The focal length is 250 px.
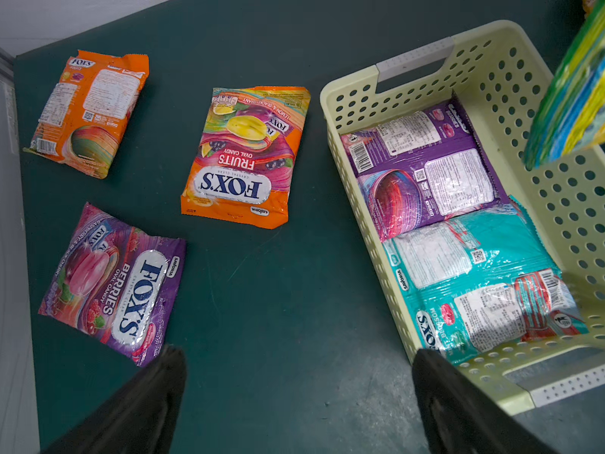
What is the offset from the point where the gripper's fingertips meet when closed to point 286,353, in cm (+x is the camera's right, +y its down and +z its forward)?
(-1.6, 8.2, 18.9)

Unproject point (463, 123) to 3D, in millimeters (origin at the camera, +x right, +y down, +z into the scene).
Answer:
(188, -114, 296)

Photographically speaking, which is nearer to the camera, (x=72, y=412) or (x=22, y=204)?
(x=72, y=412)

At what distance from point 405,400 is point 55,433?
1.275ft

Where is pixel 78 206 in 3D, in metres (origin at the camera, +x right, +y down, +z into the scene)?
(-0.303, -0.027, 0.338)

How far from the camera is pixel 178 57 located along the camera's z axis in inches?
14.65

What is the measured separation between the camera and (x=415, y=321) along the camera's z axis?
0.259m

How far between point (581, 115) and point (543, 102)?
0.056 ft

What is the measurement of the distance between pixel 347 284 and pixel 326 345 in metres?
0.067

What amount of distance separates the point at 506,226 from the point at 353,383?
220 mm

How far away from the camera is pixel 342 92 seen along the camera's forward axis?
25.5cm

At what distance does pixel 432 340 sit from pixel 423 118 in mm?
228

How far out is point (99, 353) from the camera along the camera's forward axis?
0.301m

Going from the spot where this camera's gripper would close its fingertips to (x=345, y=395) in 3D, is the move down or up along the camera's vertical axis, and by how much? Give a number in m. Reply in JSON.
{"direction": "down", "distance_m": 0.118}

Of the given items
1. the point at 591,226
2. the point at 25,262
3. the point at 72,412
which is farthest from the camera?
the point at 25,262

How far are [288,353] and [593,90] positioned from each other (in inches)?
11.63

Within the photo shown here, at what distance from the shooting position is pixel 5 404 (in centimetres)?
28.6

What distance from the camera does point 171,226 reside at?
32.3cm

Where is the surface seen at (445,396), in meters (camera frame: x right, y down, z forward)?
(0.043, 0.047, 0.078)

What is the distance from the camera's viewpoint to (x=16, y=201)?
350 mm

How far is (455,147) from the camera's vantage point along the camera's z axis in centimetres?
28.4

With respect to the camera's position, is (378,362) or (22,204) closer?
(378,362)

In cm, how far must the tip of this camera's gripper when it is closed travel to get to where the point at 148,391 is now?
4.9

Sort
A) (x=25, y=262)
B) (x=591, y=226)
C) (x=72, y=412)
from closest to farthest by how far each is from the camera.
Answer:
(x=591, y=226) → (x=72, y=412) → (x=25, y=262)

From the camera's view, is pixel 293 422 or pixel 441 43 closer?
pixel 441 43

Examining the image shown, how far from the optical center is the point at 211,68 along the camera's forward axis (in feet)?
1.191

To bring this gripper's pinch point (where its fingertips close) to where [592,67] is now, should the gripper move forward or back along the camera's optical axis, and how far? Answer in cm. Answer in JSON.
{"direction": "forward", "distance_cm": 2.0}
